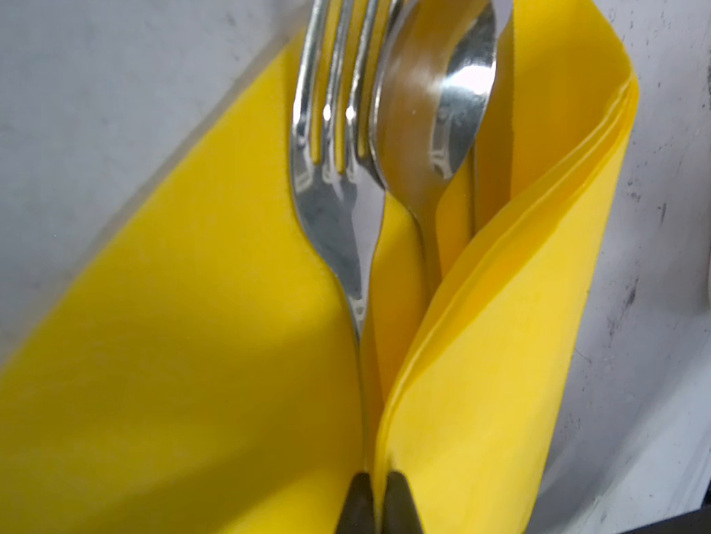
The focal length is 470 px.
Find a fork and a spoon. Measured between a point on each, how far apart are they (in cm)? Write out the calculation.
Fork: pixel (335, 184), depth ≈ 9.6 cm
Spoon: pixel (441, 46), depth ≈ 8.7 cm
Difference in the image plane ≈ 3.1 cm
Depth difference = 9.6 - 8.7 = 0.9 cm
Distance = √(difference in the image plane² + depth difference²) = √(3.1² + 0.9²) = 3.2 cm
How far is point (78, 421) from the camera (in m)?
0.07
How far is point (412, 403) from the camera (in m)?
0.10
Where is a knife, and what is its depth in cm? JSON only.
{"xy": [491, 195], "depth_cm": 12.5}
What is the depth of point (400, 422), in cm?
10.3
